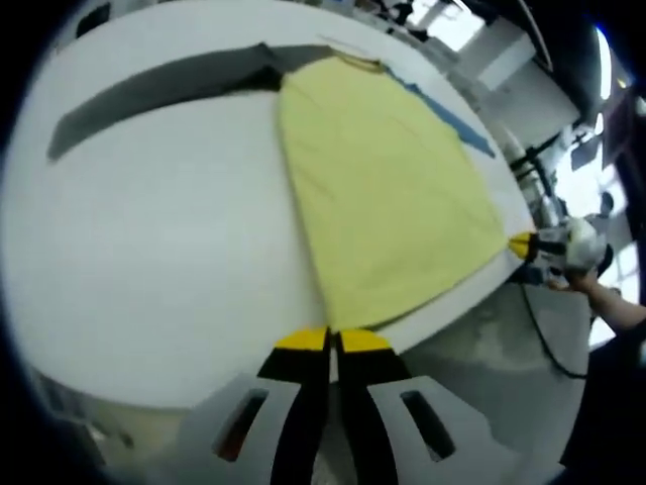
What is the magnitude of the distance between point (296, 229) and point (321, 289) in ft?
0.146

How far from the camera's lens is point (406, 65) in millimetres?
487

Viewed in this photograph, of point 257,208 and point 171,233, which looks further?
point 257,208

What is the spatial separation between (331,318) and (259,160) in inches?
5.07

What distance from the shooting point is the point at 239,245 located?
5.06 inches

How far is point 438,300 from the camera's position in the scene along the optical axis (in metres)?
0.182

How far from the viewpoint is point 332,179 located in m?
0.174

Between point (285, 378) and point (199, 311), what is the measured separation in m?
0.074

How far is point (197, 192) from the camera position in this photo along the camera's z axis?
0.126 meters

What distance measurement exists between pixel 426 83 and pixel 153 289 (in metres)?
0.739

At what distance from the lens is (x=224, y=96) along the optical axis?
6.45 inches

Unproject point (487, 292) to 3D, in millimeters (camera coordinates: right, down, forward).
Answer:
(210, 75, 225)

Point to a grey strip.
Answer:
(162, 86)

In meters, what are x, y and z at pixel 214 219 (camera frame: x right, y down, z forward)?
(-0.076, -0.011, 0.126)

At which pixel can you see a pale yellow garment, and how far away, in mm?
(384, 182), 198 mm

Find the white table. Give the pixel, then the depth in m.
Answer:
[151,243], 0.102 m

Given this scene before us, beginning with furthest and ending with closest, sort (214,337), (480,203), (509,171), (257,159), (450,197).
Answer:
(509,171), (480,203), (450,197), (257,159), (214,337)

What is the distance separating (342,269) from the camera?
0.488 feet

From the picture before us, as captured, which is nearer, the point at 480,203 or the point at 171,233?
the point at 171,233

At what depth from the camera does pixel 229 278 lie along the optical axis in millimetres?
119
